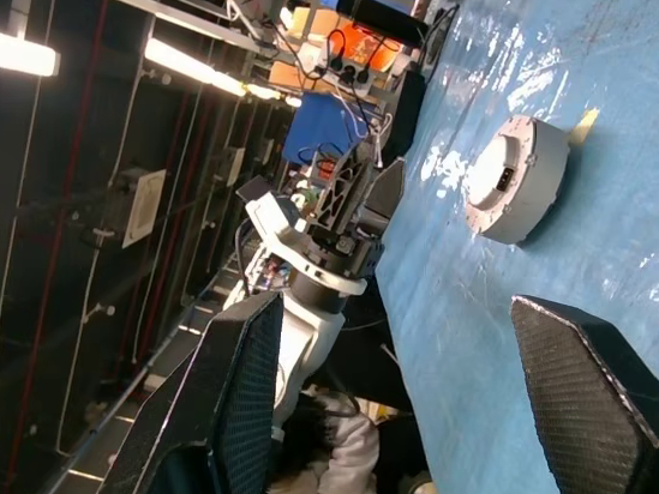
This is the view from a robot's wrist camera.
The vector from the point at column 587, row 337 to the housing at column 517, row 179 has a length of 25.9 cm.
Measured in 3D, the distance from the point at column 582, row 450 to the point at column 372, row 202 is 29.1 cm.
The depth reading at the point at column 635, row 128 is 26.7 cm.
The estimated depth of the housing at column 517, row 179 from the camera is 31.2 cm.
